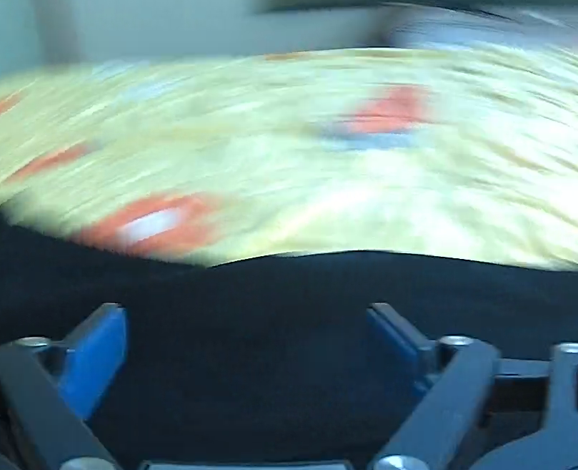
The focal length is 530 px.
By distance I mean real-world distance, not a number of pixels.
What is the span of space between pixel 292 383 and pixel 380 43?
123.2 centimetres

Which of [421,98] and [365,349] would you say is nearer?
[365,349]

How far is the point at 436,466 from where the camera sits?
60 mm

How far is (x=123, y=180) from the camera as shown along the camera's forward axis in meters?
0.459

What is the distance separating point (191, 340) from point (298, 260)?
0.279 ft

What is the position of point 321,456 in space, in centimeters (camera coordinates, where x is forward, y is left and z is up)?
(20.1, -1.4, -8.8)

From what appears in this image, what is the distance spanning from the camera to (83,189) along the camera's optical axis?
452mm

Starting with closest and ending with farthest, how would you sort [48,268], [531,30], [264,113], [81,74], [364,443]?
[364,443]
[48,268]
[264,113]
[81,74]
[531,30]

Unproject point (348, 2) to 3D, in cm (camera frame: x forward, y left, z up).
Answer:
(140.7, -17.6, 65.1)

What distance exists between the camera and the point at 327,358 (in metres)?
0.249

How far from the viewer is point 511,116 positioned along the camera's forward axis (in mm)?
500

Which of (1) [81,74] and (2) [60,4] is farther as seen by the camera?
(2) [60,4]

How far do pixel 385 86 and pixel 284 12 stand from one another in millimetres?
989

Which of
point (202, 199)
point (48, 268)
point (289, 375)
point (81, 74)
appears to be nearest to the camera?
point (289, 375)

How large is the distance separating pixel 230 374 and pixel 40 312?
0.129 m

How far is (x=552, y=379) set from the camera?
0.256 feet

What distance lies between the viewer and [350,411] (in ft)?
0.722

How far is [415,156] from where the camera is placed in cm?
44.3

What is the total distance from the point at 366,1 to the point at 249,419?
4.609 feet

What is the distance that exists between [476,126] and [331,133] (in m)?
0.142

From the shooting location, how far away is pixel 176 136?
534 millimetres

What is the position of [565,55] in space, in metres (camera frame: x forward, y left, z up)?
(0.701, -0.425, 0.260)

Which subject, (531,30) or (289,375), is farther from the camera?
(531,30)
